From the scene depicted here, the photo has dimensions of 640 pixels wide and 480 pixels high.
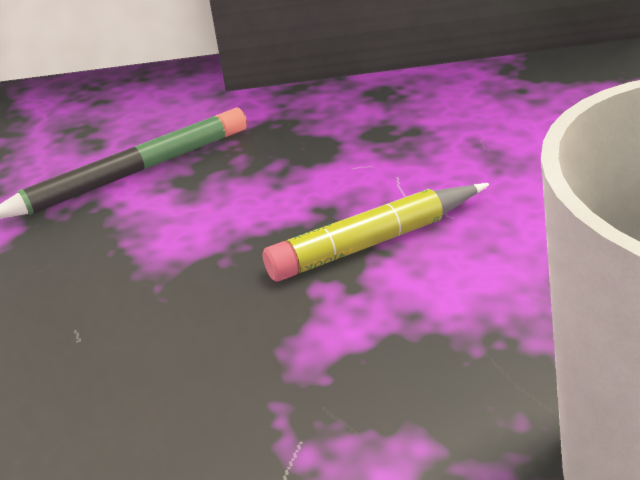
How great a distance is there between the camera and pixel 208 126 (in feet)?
1.118

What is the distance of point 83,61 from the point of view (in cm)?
39.6

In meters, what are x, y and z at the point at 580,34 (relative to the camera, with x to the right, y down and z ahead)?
(0.131, -0.104, 0.392)

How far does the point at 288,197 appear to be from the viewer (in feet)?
1.000

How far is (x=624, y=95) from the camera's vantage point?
161mm

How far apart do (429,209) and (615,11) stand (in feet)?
0.617

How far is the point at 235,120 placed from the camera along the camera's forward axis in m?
0.346

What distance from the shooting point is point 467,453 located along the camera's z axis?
198 mm

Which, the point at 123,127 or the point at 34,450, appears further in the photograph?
the point at 123,127

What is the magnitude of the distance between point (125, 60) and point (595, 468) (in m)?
0.317

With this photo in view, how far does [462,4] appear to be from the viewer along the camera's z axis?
0.377m

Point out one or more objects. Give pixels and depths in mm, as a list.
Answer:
- pen (122,164): 323 mm

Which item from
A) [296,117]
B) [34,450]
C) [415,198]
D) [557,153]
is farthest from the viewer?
[296,117]

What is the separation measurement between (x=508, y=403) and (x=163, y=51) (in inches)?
10.57

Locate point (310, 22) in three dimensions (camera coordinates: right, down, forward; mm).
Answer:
(-5, -105, 375)

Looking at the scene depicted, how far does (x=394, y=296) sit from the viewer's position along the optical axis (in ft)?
0.821

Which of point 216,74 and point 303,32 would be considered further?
point 216,74

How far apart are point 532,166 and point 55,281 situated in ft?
0.608
